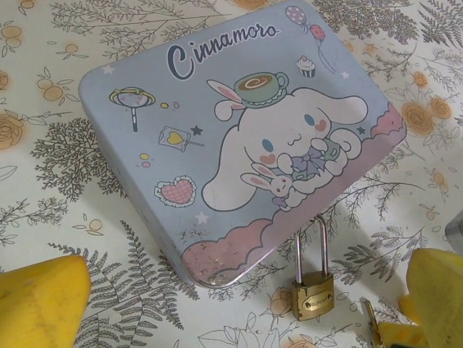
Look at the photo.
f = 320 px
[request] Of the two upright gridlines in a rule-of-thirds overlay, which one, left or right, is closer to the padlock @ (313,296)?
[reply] Right
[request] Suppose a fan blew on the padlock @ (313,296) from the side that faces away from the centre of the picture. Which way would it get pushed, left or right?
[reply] Left
